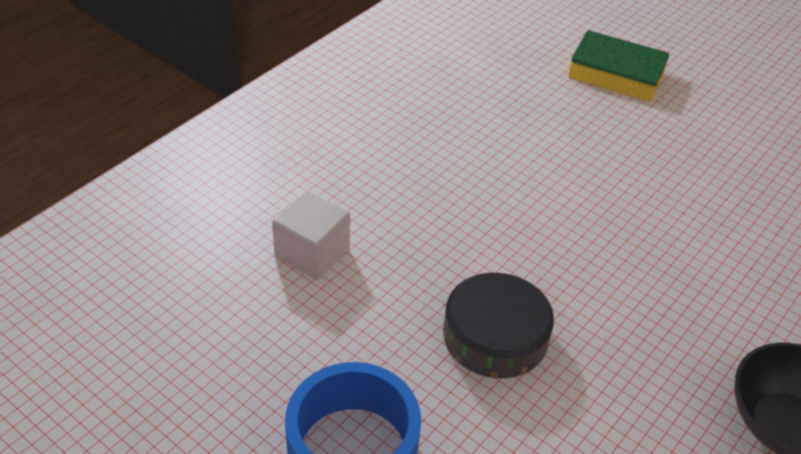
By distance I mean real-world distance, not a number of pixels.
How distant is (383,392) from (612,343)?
202mm

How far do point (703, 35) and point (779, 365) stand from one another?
479 mm

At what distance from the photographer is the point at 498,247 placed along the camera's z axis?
0.82 metres

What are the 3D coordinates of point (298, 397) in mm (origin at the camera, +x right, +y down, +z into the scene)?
(-71, 118, 645)

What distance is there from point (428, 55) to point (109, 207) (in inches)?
15.07

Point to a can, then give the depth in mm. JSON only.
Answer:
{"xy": [498, 324], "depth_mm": 715}

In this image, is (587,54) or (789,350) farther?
(587,54)

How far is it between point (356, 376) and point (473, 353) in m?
0.10

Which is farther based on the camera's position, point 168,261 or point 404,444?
point 168,261

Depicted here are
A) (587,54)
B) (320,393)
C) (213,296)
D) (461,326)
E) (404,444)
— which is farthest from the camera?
(587,54)

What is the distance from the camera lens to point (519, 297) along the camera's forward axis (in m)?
0.73

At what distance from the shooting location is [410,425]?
2.080 ft

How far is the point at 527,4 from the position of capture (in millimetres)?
1095

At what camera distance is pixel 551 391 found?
0.72m

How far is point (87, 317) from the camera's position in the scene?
745 mm

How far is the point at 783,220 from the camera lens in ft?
2.82

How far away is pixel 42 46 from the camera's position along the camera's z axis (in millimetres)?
2184

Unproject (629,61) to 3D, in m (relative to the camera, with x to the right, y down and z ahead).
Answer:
(0.240, -0.173, 0.977)
